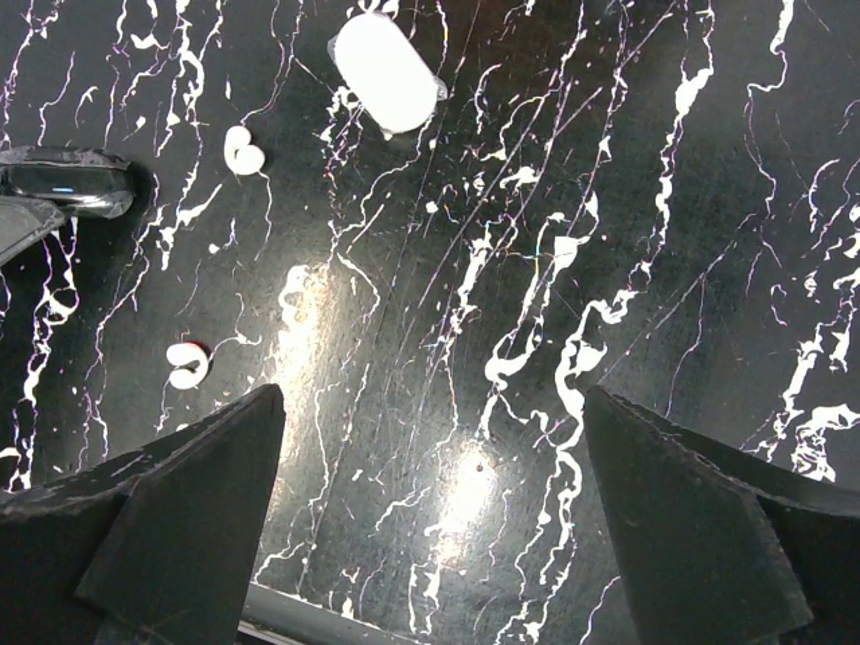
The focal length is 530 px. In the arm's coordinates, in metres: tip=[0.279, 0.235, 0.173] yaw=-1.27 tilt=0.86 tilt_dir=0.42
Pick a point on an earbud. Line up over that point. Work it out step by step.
Earbud: pixel (186, 356)
Where the gripper would land: (469, 356)
Offset right in the picture ≈ -0.172 m
Offset up in the picture ≈ 0.000 m
Picture right, in the arm's axes = (cos(yaw), sin(yaw)) = (cos(-1.27), sin(-1.27)) = (0.296, -0.955)
Picture up, in the arm's axes = (-sin(yaw), cos(yaw)) = (0.955, 0.296)
Move = offset right × picture right + offset up × picture up = -0.172 × (0.296, -0.955) + 0.000 × (0.955, 0.296) = (-0.051, 0.164) m
New position = tip + move = (0.279, 0.235) + (-0.051, 0.164) = (0.228, 0.399) m
Length of the move = √((-0.051)² + 0.164²) = 0.172 m
Lined up to begin with (within 0.02 m)? 0.172 ≥ 0.02, so no
